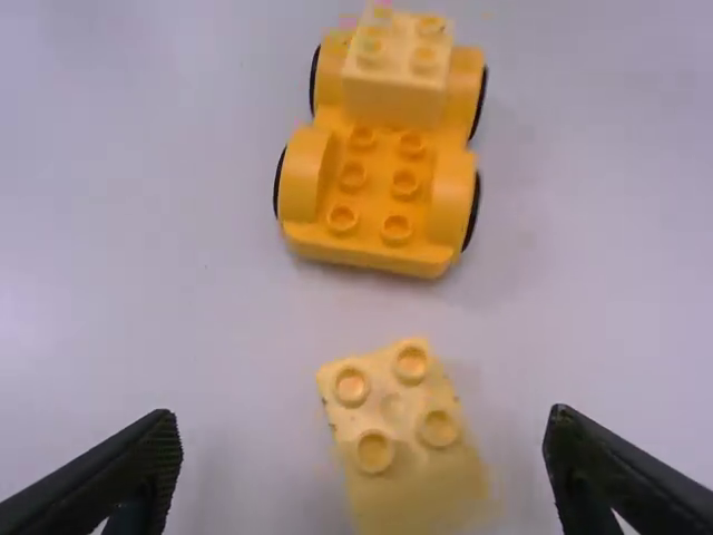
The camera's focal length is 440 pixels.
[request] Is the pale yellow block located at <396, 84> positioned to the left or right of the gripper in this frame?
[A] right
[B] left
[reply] A
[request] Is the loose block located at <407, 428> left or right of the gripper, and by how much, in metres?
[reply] 0.011 metres right
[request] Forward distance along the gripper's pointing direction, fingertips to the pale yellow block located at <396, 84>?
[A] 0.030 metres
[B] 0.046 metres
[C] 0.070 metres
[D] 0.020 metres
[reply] C
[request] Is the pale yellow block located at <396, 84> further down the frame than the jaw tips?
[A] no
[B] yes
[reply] A
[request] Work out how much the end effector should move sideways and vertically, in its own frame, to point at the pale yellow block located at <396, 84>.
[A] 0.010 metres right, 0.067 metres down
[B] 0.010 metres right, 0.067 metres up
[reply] B
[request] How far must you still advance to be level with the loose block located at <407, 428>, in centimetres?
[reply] 0.6 centimetres
